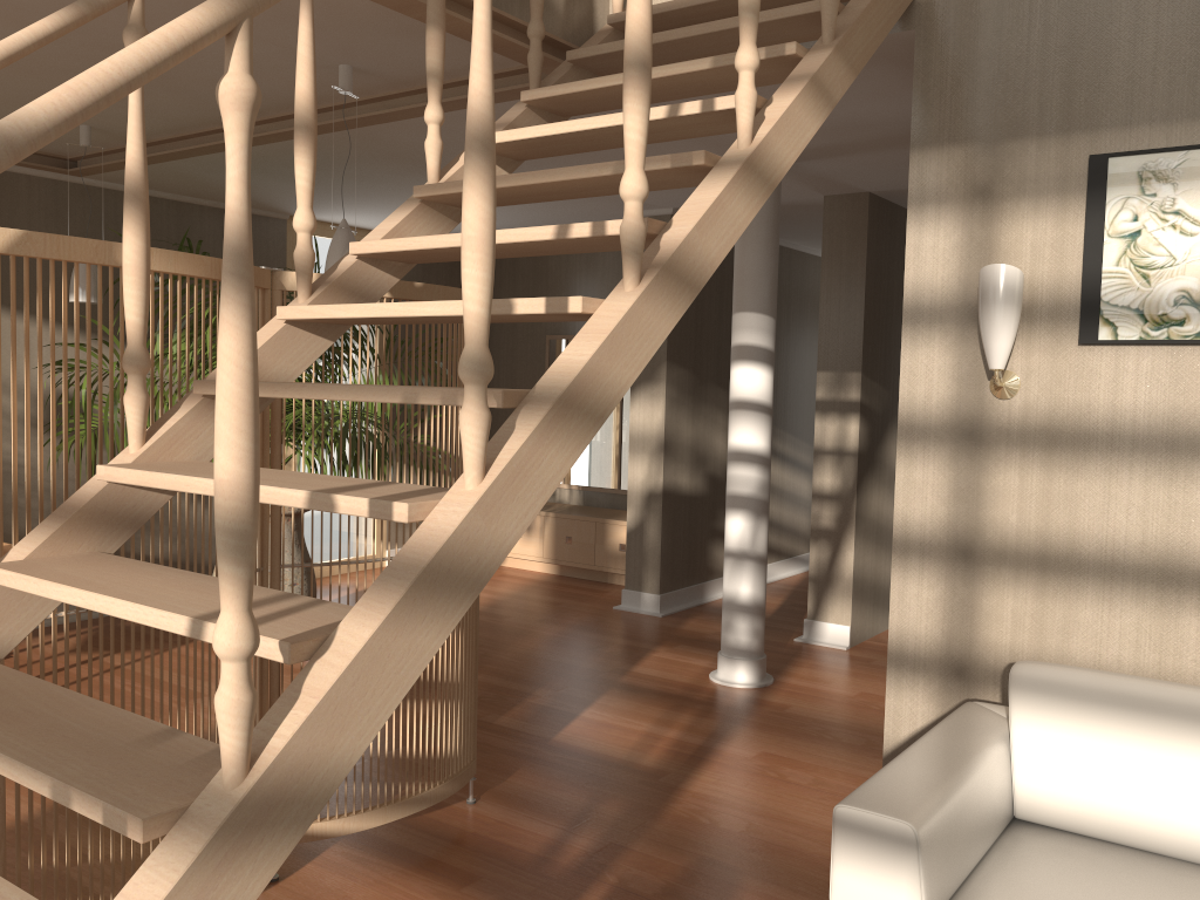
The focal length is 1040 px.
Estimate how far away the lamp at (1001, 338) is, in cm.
278.2
